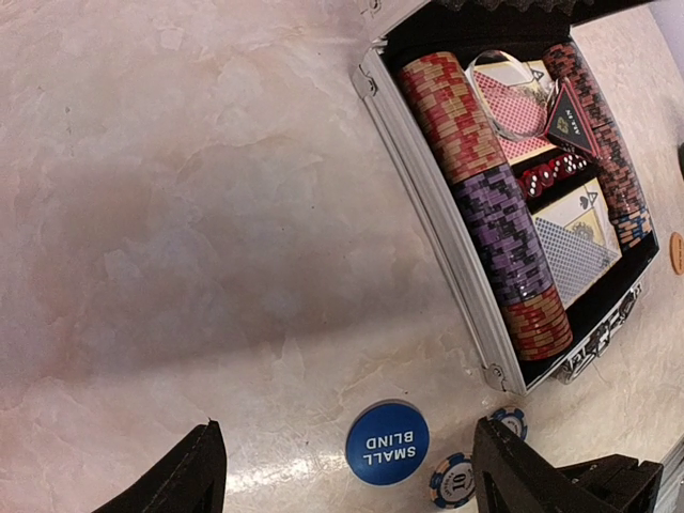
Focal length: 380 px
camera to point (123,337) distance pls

approx. 15.6 cm

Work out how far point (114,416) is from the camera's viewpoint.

approx. 15.0 cm

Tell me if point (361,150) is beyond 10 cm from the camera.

yes

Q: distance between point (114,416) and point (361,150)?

approx. 19.1 cm

